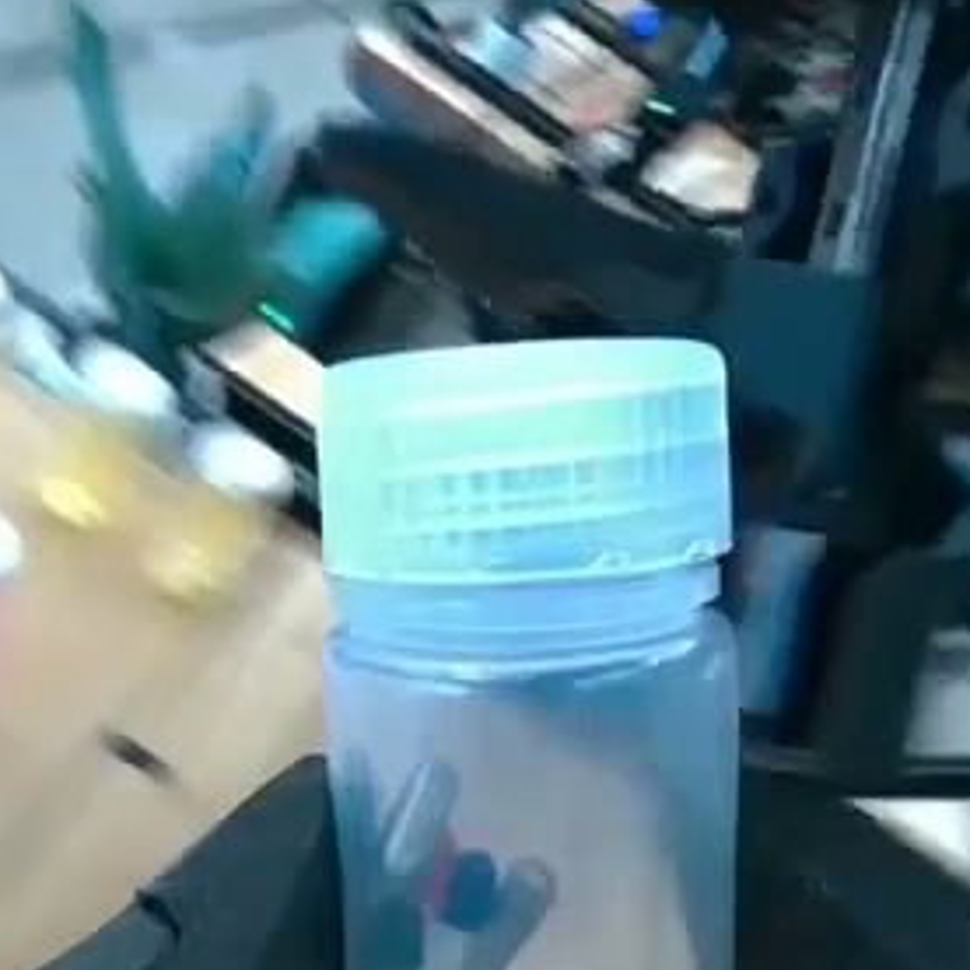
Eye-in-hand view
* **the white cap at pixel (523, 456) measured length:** 33 millimetres
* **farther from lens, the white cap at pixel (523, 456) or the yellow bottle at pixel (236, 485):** the yellow bottle
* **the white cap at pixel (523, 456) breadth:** 18 millimetres
